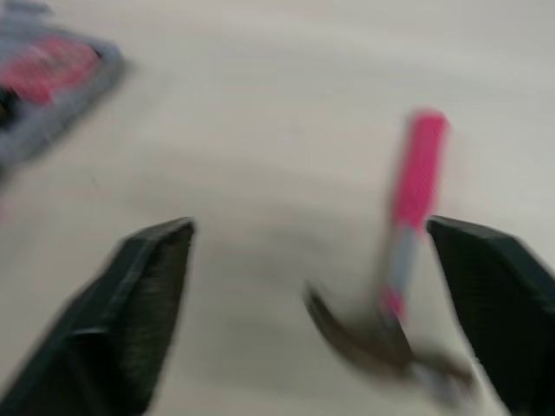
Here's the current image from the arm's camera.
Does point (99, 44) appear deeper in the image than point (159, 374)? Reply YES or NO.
YES.
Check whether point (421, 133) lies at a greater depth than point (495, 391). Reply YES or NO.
YES.
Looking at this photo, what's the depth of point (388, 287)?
6.1 in.
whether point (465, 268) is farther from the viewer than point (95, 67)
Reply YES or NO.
NO.
